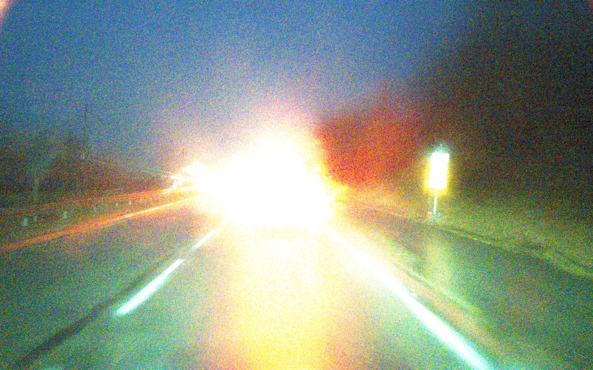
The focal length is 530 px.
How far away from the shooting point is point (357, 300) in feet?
21.7

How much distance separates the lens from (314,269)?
8646 mm

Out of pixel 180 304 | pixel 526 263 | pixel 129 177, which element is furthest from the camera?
pixel 129 177

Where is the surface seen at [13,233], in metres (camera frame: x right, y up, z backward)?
(-6.30, -1.04, -11.75)

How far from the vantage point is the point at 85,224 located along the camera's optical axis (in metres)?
15.5

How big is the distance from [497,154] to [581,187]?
5.22 m

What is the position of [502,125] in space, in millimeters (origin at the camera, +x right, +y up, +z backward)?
(7657, 2116, -19549)

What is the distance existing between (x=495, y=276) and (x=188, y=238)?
25.3 ft

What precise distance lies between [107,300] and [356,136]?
171 feet

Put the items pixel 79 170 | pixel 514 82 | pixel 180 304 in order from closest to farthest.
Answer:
pixel 180 304, pixel 514 82, pixel 79 170

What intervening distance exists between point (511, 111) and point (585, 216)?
23.1 ft

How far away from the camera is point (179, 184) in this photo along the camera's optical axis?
111 ft

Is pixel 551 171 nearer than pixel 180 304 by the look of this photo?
No

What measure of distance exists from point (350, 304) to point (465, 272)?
240 cm

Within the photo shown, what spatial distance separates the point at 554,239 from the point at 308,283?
7117mm

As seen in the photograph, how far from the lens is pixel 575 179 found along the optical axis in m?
15.5

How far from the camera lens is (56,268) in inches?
340

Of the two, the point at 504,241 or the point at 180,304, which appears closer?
the point at 180,304

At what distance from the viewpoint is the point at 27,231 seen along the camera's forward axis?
1227 centimetres

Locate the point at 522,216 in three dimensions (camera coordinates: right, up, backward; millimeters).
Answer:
(6570, -864, -15284)

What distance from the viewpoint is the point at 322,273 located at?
837 centimetres

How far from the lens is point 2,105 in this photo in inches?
876

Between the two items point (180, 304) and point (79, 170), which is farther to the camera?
point (79, 170)
